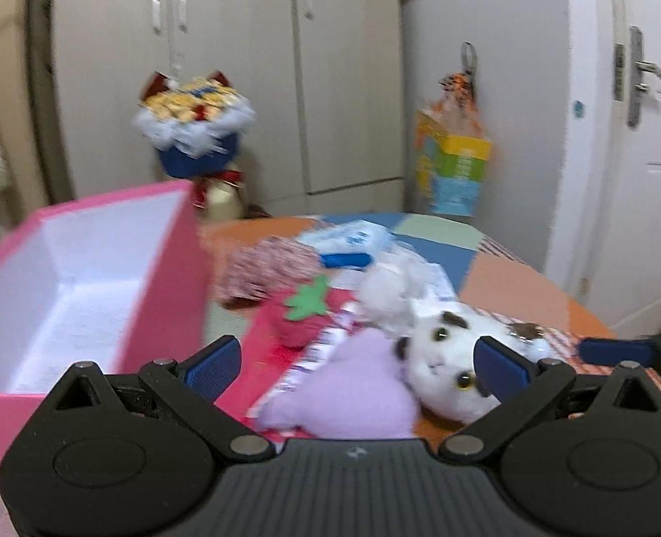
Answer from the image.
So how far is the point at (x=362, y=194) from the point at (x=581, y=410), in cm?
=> 115.8 centimeters.
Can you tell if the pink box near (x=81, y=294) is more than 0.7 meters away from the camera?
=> Nope.
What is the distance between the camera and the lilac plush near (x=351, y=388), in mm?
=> 217 millimeters.
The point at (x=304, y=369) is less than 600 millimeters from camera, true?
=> Yep.
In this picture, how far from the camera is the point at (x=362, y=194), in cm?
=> 119.5 centimeters.
